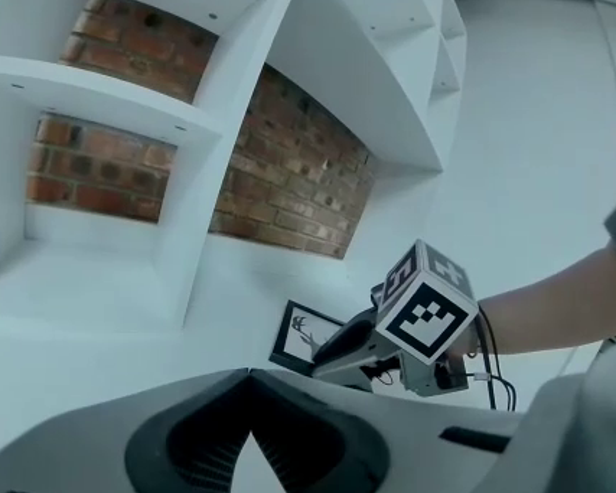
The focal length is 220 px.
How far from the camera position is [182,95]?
37.2 cm

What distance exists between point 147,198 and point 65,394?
1.394 ft

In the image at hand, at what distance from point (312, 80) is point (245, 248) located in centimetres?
44.0

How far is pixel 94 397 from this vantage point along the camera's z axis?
0.330ft

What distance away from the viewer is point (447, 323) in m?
0.171

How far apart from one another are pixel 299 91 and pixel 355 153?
353 mm

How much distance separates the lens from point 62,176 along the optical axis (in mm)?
249

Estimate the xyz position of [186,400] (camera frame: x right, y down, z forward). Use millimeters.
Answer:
(-41, 57, 60)

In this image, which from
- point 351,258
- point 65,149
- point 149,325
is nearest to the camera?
point 149,325

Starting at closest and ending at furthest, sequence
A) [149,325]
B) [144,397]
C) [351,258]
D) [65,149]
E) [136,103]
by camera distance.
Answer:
[144,397] < [136,103] < [149,325] < [65,149] < [351,258]

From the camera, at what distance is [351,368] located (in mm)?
226

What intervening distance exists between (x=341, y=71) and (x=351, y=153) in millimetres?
450

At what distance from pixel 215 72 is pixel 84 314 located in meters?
0.378

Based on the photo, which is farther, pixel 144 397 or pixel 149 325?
pixel 149 325

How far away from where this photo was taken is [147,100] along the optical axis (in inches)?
5.26

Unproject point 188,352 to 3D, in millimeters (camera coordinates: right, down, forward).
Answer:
(-134, 125, 211)

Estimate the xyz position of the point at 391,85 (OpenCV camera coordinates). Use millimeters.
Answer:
(181, -317, 391)

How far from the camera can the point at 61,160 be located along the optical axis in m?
0.238

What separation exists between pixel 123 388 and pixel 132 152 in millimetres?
444

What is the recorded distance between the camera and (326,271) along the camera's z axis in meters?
0.804

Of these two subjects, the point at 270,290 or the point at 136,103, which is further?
the point at 270,290

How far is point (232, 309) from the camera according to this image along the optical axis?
344mm

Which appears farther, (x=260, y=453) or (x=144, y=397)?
(x=260, y=453)
